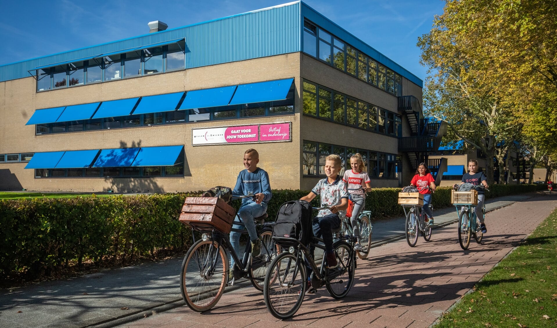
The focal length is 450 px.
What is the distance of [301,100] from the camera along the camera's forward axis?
21.9 meters

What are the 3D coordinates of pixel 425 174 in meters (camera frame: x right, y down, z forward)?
(3.65, 0.25, 11.05)

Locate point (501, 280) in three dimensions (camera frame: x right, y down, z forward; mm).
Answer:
(3149, 1648, 6309)

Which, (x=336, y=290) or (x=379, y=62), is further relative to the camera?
(x=379, y=62)

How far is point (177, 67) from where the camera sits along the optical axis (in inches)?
1017

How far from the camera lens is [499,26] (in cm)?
1505

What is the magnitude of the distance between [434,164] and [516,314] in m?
33.7

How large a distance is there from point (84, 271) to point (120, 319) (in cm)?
265

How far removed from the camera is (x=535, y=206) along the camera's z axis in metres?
25.8

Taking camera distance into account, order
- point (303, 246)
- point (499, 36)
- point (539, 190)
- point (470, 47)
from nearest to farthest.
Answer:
point (303, 246) < point (499, 36) < point (470, 47) < point (539, 190)

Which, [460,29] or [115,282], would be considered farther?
[460,29]

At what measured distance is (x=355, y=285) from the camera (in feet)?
21.0

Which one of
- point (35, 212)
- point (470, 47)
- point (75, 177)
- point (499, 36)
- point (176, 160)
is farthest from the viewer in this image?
point (75, 177)

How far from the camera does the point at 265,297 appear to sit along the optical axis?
4.47 m

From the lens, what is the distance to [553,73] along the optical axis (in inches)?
740

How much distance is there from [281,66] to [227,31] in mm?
4111

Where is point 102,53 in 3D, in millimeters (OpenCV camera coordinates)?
(-11294, -7058, 28594)

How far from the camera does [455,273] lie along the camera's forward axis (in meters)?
7.00

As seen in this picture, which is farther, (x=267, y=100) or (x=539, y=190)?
(x=539, y=190)

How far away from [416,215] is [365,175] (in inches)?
92.4

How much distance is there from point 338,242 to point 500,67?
16.5 metres

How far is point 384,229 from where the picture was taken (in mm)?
13578

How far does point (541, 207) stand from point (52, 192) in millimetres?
29049
